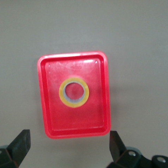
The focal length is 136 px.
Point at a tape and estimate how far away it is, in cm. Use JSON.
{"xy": [62, 91], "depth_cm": 50.1}
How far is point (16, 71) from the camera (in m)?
0.540
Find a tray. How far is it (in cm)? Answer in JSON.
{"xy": [52, 119], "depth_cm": 56.0}
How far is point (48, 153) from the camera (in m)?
0.580
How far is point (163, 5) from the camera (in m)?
0.509
